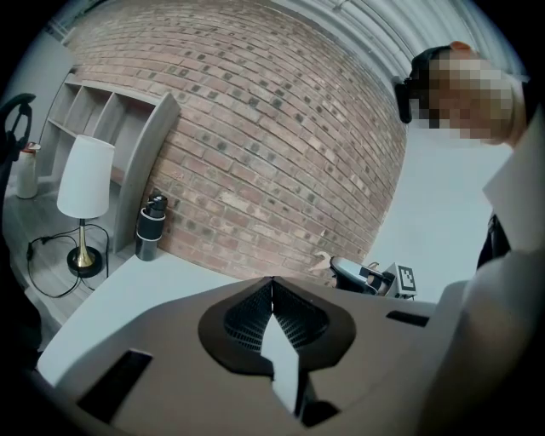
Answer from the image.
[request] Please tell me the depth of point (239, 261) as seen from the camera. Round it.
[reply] 23 inches
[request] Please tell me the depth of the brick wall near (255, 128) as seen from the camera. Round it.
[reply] 18 inches
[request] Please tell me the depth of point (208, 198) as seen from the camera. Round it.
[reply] 19 inches
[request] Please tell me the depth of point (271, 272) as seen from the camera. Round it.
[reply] 25 inches
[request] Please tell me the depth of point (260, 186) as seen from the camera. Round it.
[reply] 21 inches
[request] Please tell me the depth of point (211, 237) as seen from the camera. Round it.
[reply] 21 inches
